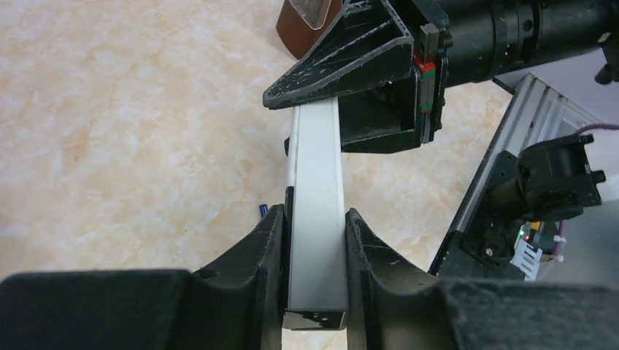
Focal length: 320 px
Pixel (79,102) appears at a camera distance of 406 millimeters.
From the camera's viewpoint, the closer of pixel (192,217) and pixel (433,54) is pixel (433,54).
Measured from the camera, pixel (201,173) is 404 millimeters away.
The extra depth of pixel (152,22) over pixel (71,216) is 127 millimeters.
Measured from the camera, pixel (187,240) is 369 millimeters away.
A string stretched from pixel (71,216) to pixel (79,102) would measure 154 millimeters.
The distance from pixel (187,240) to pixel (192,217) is 28 millimeters.
